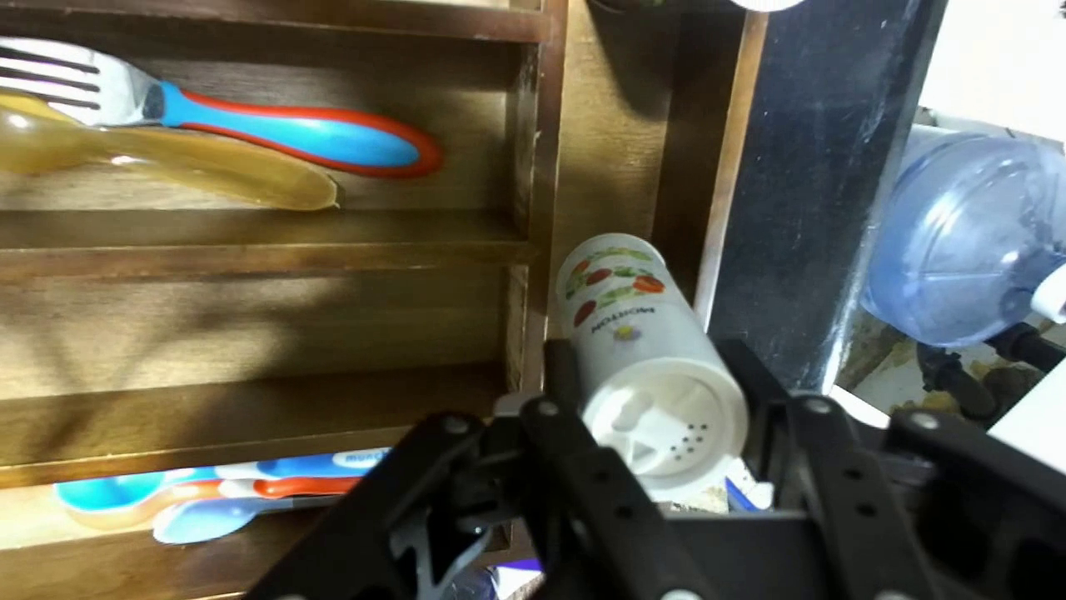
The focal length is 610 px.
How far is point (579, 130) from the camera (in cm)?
24.2
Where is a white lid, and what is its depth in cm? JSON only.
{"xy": [664, 411], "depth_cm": 14.3}
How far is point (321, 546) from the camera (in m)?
0.09
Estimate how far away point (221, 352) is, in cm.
23.7
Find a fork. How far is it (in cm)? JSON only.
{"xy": [87, 82], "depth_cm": 18.7}
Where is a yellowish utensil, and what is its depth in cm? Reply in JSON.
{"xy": [220, 165], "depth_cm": 20.2}
